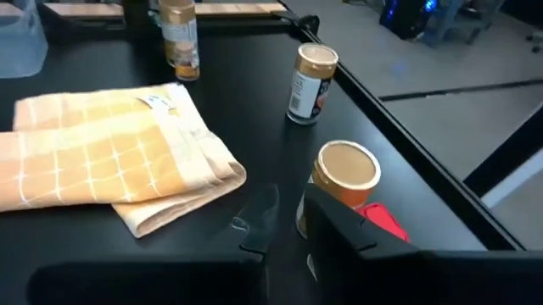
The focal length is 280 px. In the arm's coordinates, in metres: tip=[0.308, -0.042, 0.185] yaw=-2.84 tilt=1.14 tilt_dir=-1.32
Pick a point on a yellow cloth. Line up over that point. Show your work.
Yellow cloth: pixel (97, 149)
Where the gripper would land: below the image
Gap right in the image ≈ -0.205 m
Gap up in the image ≈ 0.175 m
Image right, in the arm's axes = (cos(yaw), sin(yaw)) = (cos(-2.84), sin(-2.84)) = (-0.955, -0.297)
Image up, in the arm's axes = (-sin(yaw), cos(yaw)) = (0.297, -0.955)
Move = gap right * image right + gap up * image up = -0.205 * (-0.955, -0.297) + 0.175 * (0.297, -0.955) = (0.248, -0.106) m
Target = tip + move = (0.308, -0.042) + (0.248, -0.106) = (0.556, -0.148) m
Length of the move = sqrt(0.248^2 + (-0.106)^2) = 0.270 m
Lined up before the move (within 0.02 m)? 0.270 >= 0.02, so no
